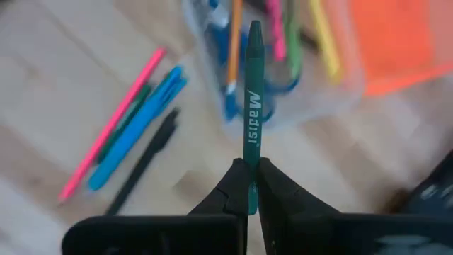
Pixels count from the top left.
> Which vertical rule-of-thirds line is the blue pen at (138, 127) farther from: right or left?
right
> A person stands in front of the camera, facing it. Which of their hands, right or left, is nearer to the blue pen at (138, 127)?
right
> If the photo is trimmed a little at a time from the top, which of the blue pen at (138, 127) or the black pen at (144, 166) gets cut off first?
the blue pen
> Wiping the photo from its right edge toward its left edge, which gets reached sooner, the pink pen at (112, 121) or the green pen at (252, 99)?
the green pen
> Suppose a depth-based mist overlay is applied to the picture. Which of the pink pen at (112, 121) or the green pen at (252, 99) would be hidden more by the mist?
the pink pen
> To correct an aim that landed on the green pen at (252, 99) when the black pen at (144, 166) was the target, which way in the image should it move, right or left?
left
